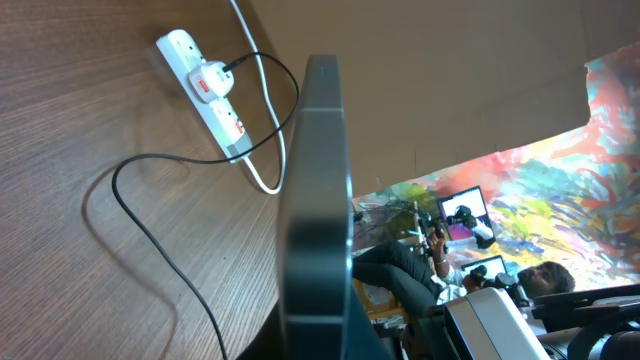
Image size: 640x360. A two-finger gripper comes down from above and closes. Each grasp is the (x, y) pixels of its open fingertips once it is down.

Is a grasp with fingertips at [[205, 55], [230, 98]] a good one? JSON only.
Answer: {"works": true}

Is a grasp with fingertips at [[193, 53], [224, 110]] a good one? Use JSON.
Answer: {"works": true}

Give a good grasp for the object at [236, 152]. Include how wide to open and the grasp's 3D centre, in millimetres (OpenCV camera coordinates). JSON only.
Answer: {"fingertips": [[212, 52], [236, 96]], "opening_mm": 68, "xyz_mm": [-141, -156, 475]}

